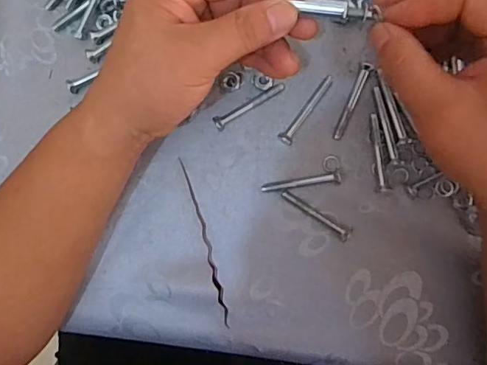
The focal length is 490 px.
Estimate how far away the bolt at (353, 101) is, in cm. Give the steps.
Opposite edges: (369, 63), (334, 139)
Real span ≈ 6.0 cm
Span in the image = √((369 − 334)² + (139 − 63)²) = 84 px
Distance from the camera = focal length × real span / span in the image = 490 × 6.0 / 84 = 35.0 cm
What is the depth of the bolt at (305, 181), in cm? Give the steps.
Opposite edges: (261, 186), (340, 176)
Real span ≈ 5.7 cm
Span in the image = √((340 − 261)² + (186 − 176)²) = 80 px
Distance from the camera = focal length × real span / span in the image = 490 × 5.7 / 80 = 34.9 cm
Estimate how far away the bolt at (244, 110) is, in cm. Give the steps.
Opposite edges: (214, 125), (284, 88)
Real span ≈ 5.7 cm
Span in the image = √((284 − 214)² + (125 − 88)²) = 79 px
Distance from the camera = focal length × real span / span in the image = 490 × 5.7 / 79 = 35.4 cm
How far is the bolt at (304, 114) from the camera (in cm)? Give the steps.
Opposite edges: (332, 78), (282, 141)
Real span ≈ 5.8 cm
Span in the image = √((332 − 282)² + (141 − 78)²) = 80 px
Distance from the camera = focal length × real span / span in the image = 490 × 5.8 / 80 = 35.5 cm
